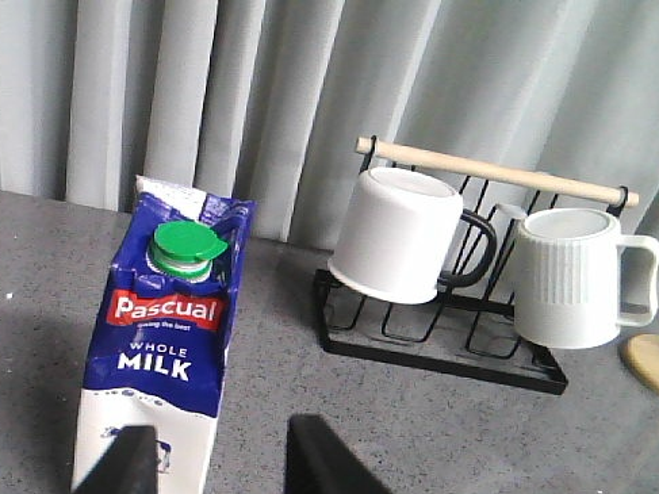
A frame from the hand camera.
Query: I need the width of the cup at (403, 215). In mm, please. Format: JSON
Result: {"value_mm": 125}
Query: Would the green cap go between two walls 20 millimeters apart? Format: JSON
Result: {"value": false}
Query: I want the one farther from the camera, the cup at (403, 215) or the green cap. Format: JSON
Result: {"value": "cup"}
